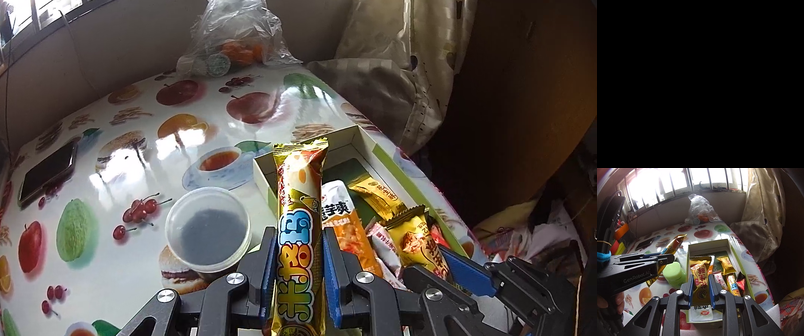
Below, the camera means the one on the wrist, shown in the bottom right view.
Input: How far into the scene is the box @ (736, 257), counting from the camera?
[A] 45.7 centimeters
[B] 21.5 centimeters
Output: B
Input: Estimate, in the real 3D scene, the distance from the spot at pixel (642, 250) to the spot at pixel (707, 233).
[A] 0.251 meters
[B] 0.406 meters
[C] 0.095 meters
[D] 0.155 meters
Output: B
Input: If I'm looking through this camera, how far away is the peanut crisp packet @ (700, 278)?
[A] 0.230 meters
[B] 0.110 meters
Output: B
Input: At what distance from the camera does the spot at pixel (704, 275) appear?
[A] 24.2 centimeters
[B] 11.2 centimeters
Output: B
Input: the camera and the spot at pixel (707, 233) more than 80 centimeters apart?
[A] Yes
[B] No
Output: B
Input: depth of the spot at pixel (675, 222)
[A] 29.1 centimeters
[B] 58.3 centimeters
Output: B
